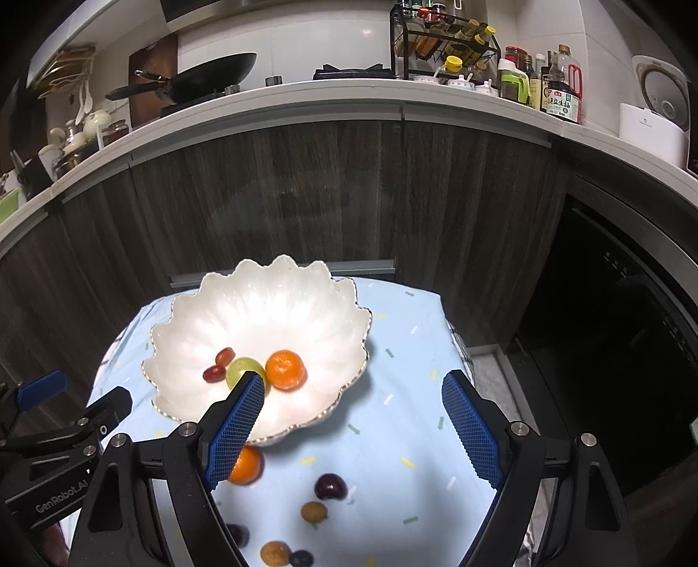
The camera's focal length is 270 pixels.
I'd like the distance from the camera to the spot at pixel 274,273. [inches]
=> 15.7 inches
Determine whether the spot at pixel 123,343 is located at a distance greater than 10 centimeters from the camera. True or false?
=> true
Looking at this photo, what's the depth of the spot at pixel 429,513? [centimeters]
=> 18.5 centimeters
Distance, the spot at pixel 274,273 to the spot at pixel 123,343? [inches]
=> 12.2 inches
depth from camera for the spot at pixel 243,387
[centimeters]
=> 9.7 centimeters
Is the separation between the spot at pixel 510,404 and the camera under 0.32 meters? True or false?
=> false
